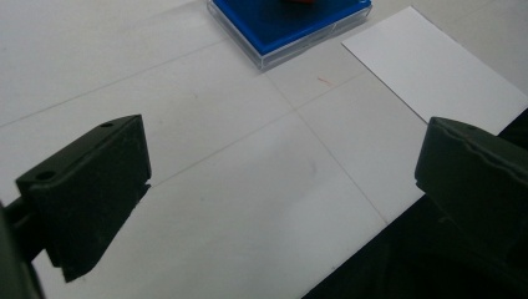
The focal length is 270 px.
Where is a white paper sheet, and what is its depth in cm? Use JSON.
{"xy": [450, 87], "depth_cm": 24.4}
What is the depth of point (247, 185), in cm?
18.4
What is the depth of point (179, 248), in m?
0.162
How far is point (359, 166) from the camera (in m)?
0.199
